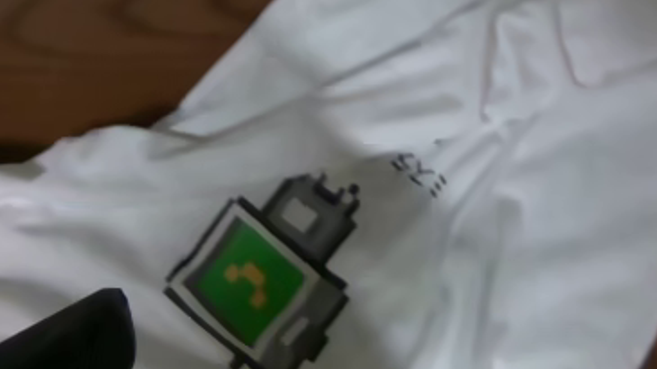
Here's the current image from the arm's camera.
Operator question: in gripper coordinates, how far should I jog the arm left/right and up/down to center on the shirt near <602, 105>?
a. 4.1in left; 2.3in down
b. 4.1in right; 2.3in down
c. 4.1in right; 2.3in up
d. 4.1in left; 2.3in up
b
